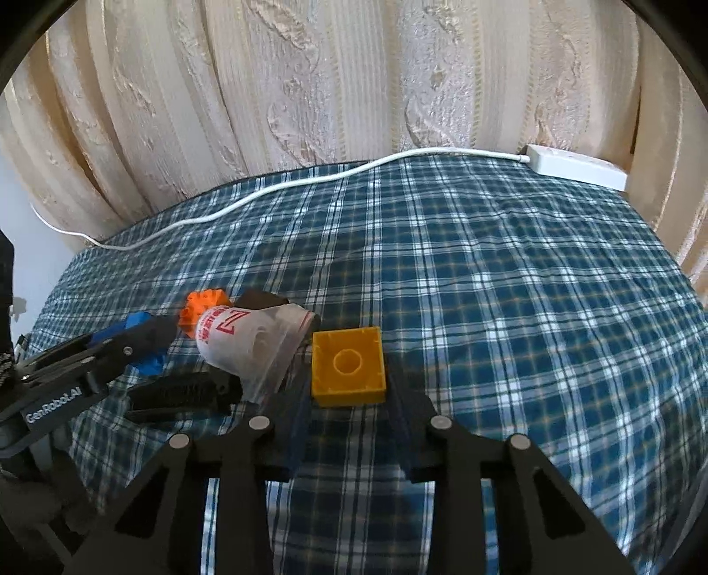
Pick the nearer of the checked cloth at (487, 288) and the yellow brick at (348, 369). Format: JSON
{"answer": "yellow brick"}

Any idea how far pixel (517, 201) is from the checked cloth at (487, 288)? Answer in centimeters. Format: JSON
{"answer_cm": 13.8}

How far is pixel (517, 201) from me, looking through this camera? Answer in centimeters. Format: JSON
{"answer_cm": 23.1}

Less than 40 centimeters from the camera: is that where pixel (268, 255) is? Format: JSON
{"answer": true}

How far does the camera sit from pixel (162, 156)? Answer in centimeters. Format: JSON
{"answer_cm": 30.5}

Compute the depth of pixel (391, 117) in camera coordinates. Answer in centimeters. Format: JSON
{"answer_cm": 27.1}

